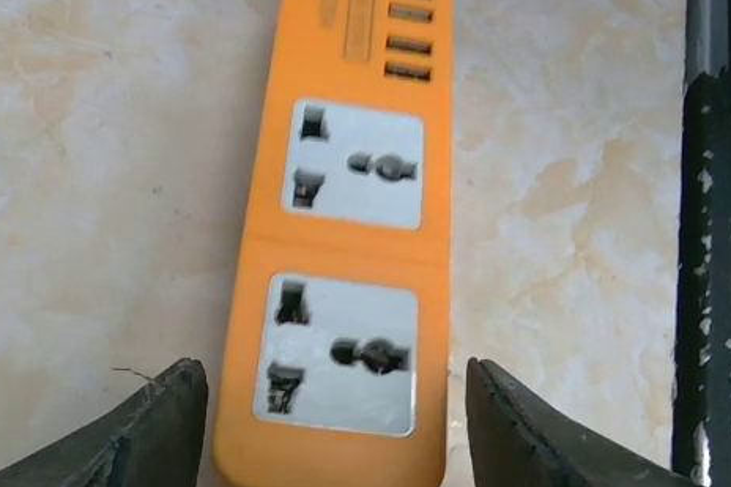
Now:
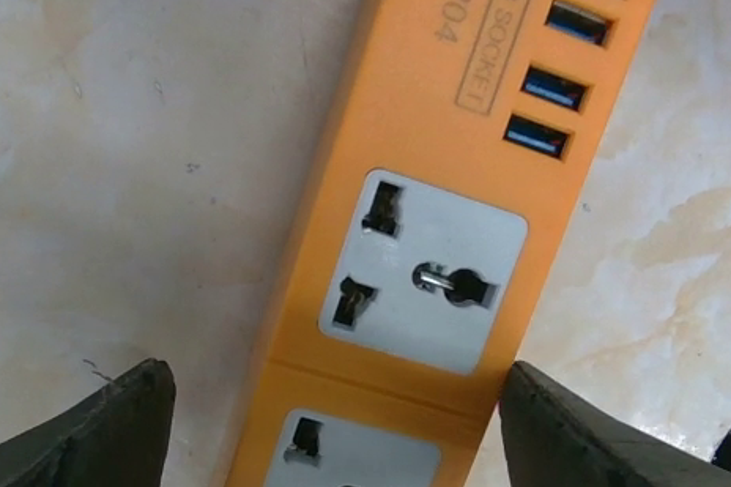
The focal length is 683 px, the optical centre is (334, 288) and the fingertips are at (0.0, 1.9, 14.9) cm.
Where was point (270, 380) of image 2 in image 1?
[249, 253]
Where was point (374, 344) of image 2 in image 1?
[331, 214]
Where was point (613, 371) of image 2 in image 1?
[550, 301]
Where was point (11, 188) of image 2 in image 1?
[4, 221]
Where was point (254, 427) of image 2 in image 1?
[242, 294]
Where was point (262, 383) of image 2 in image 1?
[242, 258]
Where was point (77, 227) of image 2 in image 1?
[62, 244]
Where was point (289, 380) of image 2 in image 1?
[266, 251]
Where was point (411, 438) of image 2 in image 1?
[387, 287]
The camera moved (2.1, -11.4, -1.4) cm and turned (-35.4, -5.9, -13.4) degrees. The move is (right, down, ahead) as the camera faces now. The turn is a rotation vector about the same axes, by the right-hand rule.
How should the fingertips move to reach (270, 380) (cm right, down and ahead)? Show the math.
Match in image 1: (249, 253)
Lens distortion: small
Corrected for the turn = (249, 253) rotated by (35.4, 5.9, 13.4) degrees = (381, -263)
Disparity in y = -263 - 380 = -643 px
Pixels from centre = -263 - 288 = -551 px
Depth = (focal length * move down - pixels from centre * move ahead) / disparity = (683 * (-11.4) - (-551) * (-1.4)) / (-643) = (-7786.2 - 771.4) / (-643) = -8557.6 / (-643) = 13.3 cm
Right of the camera = (x - centre x) * depth / focal length = (270 - 334) * 13.3 / 683 = -1.2 cm
Down from the camera = (y - centre y) * depth / focal length = (380 - 288) * 13.3 / 683 = 1.8 cm
From the fingertips = (right, down, depth) - fingertips = (-1.2, 1.8, 13.3) - (0.0, 1.9, 14.9) = (-1.2, -0.1, -1.6) cm
Is that point where the fingertips would close? maybe
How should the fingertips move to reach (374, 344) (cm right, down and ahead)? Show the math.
Match in image 1: (331, 214)
Lens distortion: small
Corrected for the turn = (331, 214) rotated by (35.4, 5.9, 13.4) degrees = (499, -304)
Disparity in y = -304 - 344 = -648 px
Pixels from centre = -304 - 288 = -592 px
Depth = (focal length * move down - pixels from centre * move ahead) / disparity = (683 * (-11.4) - (-592) * (-1.4)) / (-648) = (-7786.2 - 828.8) / (-648) = -8615 / (-648) = 13.3 cm
Right of the camera = (x - centre x) * depth / focal length = (374 - 334) * 13.3 / 683 = 0.8 cm
Down from the camera = (y - centre y) * depth / focal length = (344 - 288) * 13.3 / 683 = 1.1 cm
From the fingertips = (right, down, depth) - fingertips = (0.8, 1.1, 13.3) - (0.0, 1.9, 14.9) = (0.8, -0.8, -1.6) cm
Is that point where the fingertips would close? maybe
